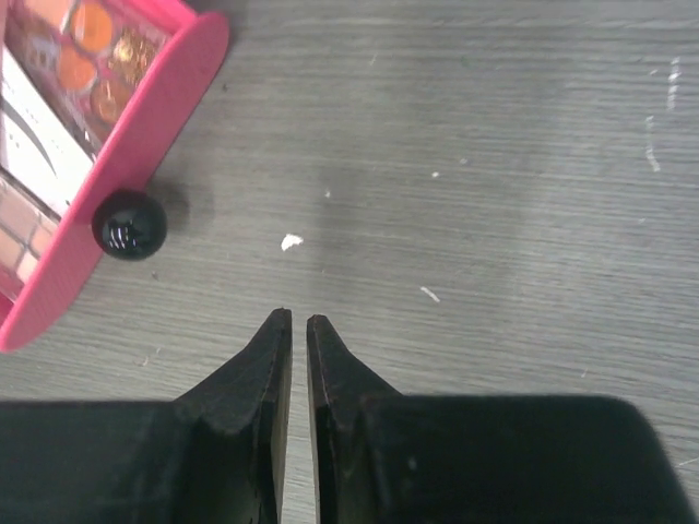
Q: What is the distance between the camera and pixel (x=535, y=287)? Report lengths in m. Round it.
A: 0.20
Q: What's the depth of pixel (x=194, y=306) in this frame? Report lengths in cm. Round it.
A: 23
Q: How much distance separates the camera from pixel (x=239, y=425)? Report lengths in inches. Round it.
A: 2
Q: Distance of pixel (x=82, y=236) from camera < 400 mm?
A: Yes.
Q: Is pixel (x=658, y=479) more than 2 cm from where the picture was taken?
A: Yes.
